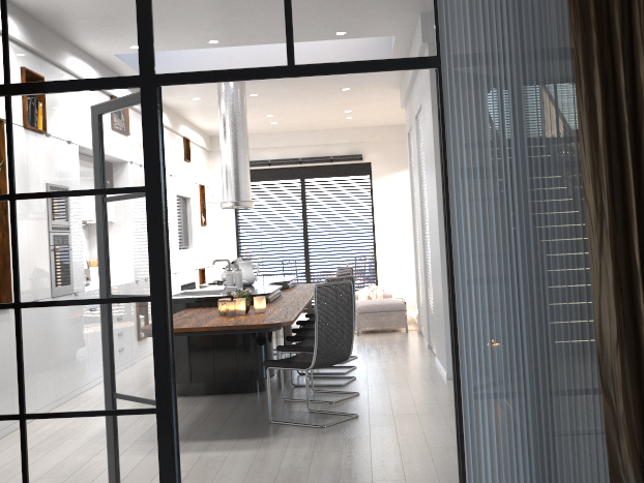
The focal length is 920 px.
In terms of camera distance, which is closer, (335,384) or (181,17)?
(181,17)

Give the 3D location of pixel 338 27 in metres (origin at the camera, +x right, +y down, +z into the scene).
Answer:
(0.07, -1.00, 4.25)

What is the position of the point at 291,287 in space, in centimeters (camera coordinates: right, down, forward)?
(-36, 53, 1075)

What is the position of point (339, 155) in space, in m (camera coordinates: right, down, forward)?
(0.31, -1.56, 16.64)

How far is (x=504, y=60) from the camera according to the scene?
3971 millimetres

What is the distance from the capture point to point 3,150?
4.32 metres

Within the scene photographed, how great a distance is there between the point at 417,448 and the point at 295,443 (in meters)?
0.84

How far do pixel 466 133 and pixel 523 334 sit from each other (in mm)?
896

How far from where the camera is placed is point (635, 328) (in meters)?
3.83

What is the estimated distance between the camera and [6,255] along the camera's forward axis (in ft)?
14.2

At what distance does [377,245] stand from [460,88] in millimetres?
12834

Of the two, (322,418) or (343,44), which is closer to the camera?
(343,44)

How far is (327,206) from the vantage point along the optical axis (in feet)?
56.4

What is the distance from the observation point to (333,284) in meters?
6.70

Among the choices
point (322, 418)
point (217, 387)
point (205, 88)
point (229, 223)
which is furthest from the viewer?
point (229, 223)

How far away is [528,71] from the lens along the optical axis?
3.96 m

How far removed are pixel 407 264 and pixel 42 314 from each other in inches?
503

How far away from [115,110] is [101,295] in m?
0.87

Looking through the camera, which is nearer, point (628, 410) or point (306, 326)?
point (628, 410)

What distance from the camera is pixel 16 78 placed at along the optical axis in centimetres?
431

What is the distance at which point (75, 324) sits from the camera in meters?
4.31

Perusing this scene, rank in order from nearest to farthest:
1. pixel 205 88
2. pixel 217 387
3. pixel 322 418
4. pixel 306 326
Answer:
1. pixel 322 418
2. pixel 217 387
3. pixel 306 326
4. pixel 205 88

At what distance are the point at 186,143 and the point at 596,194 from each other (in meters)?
11.7
